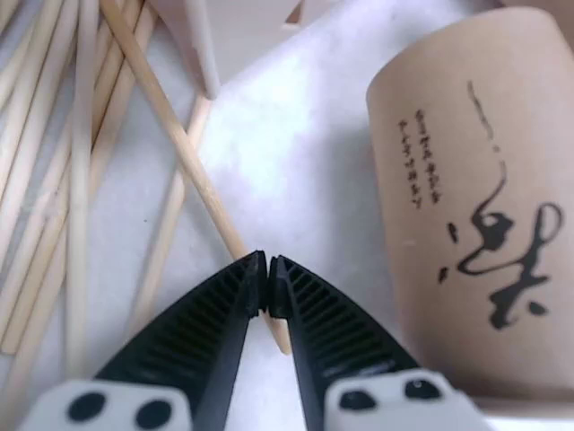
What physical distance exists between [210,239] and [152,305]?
29 millimetres

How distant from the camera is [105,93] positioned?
140mm

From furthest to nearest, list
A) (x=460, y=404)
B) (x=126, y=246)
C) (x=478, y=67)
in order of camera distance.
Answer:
(x=126, y=246) → (x=478, y=67) → (x=460, y=404)

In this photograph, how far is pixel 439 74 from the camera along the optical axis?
99 millimetres

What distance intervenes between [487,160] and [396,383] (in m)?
0.052

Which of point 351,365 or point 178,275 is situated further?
point 178,275

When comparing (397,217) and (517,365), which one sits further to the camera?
(397,217)

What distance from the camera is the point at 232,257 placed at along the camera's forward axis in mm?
140

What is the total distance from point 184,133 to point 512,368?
4.61 inches

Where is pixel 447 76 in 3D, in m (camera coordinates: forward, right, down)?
(0.098, 0.037, -0.034)

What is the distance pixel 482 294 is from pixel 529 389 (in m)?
0.020

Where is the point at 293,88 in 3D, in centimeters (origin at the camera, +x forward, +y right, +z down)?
(14.6, -0.1, -4.6)

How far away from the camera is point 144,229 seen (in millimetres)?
139

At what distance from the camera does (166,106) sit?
0.458ft

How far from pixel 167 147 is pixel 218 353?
0.080 metres

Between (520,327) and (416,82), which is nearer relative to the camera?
(520,327)

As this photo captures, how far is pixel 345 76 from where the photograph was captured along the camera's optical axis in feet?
0.484

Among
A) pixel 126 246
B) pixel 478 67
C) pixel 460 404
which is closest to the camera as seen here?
pixel 460 404

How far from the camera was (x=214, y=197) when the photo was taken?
0.139 metres

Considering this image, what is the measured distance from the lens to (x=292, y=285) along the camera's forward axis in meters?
0.114

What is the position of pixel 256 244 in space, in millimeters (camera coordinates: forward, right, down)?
(141, -13, 10)

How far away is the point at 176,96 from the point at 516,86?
0.351ft

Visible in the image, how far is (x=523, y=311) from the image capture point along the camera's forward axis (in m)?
0.082
